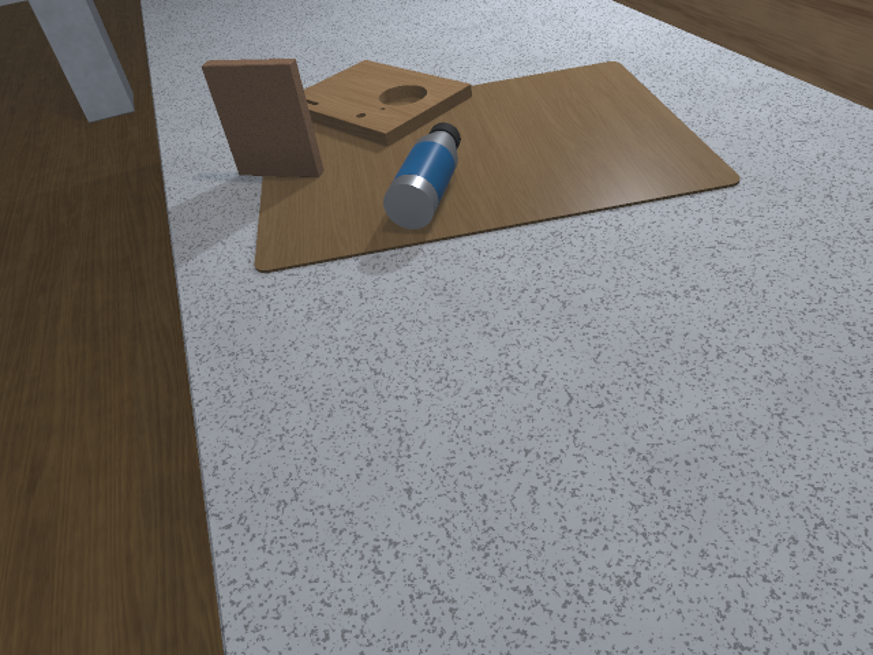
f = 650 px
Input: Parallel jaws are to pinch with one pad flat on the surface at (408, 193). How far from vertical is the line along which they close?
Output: About 89 deg.
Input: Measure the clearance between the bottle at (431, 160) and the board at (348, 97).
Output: About 6 cm.
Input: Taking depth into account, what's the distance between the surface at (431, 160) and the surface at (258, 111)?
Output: About 17 cm.
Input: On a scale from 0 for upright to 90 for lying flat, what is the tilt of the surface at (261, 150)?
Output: About 0 deg.
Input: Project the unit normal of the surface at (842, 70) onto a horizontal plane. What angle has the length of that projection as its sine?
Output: About 90 deg.
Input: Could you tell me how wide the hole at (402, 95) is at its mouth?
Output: About 5 cm.
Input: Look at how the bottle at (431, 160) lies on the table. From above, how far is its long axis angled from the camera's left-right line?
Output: About 75 deg.
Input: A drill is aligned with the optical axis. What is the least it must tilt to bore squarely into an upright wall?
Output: About 42 deg.
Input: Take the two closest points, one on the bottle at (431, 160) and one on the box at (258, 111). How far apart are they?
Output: About 9 cm.
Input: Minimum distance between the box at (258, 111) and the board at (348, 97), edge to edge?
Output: About 7 cm.
